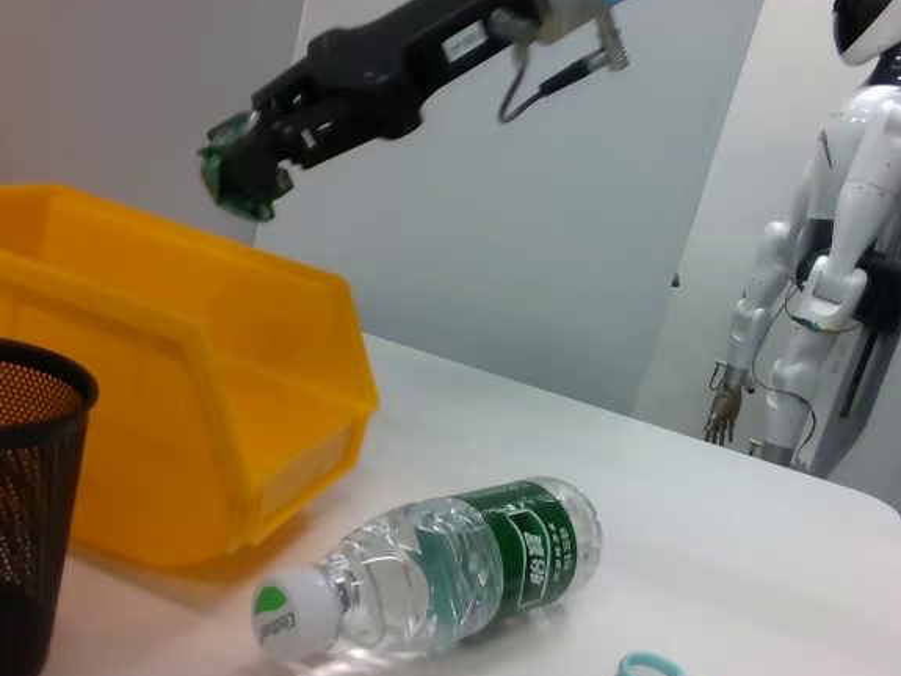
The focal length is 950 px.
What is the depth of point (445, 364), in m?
0.828
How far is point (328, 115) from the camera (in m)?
0.487
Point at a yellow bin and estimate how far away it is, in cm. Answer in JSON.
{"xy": [253, 338], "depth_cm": 51.4}
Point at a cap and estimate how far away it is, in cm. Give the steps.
Location: (298, 612)
Edges: (283, 571), (309, 657)
Size in the image = √((309 − 283)² + (657 − 571)²) = 90 px
Physical size ≈ 3.3 cm
Depth = focal length × physical size / size in the image = 950 × 3.3 / 90 = 34.8 cm
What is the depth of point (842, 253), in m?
1.837
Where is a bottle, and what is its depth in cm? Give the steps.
Location: (441, 568)
Edges: (399, 509), (453, 641)
Size in the image = √((453 − 399)² + (641 − 509)²) = 143 px
Physical size ≈ 5.9 cm
Depth = focal length × physical size / size in the image = 950 × 5.9 / 143 = 39.2 cm
